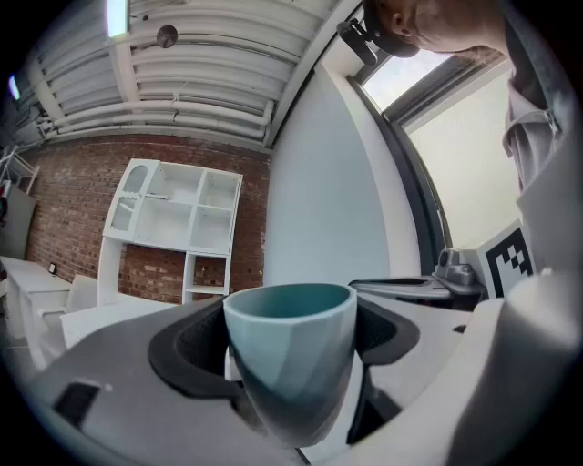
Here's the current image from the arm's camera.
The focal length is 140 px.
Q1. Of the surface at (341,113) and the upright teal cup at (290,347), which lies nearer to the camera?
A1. The upright teal cup at (290,347).

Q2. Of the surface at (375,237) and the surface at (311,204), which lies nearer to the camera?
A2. The surface at (375,237).

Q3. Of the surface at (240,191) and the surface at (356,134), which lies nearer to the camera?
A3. The surface at (356,134).

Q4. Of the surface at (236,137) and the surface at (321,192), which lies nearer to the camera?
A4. The surface at (321,192).

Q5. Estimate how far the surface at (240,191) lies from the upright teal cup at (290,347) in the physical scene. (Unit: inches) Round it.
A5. 57 inches.

